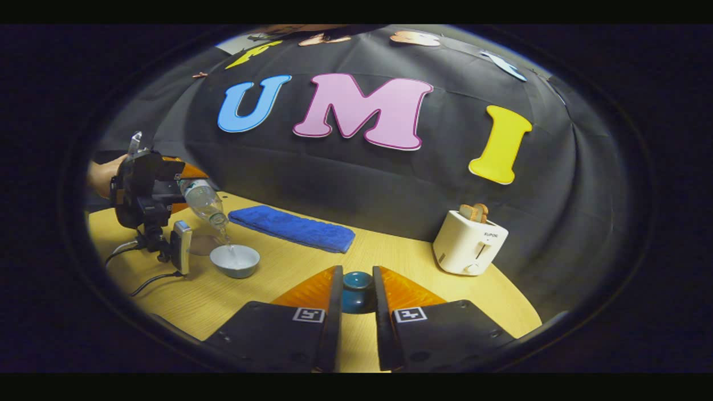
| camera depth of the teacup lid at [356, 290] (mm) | 113 |
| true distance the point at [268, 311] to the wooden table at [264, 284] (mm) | 212 |
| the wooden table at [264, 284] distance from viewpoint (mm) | 215 |
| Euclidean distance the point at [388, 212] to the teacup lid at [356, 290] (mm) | 441 |
